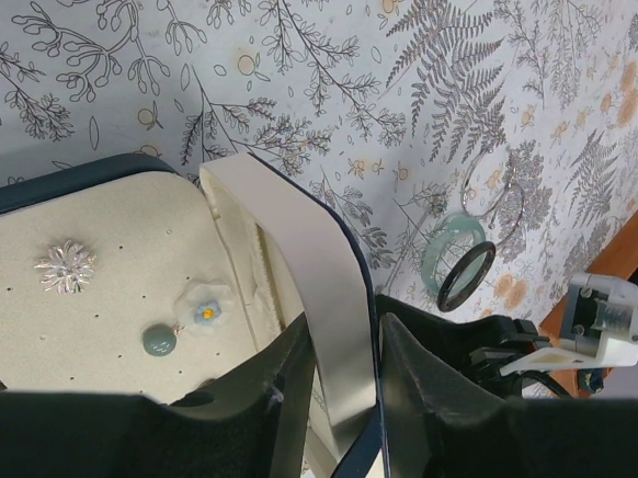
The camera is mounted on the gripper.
### Down or up: in the picture, where is the sparkly flower at 67,265 compared with the grey-blue bead at 159,339?
up

### Would moving right or moving left take the gripper away from the sparkly flower at 67,265?
right

### If the grey-blue bead at 159,339 is moved to line up with the still gripper, must that move be to the right?
Yes

### Would the fingertips end up beyond the grey-blue bead at 159,339 if the gripper moved forward exactly 0.9 centimetres?
No

### Does a forward move of 5 centimetres take the gripper's fingertips past the sparkly flower at 67,265?
Yes

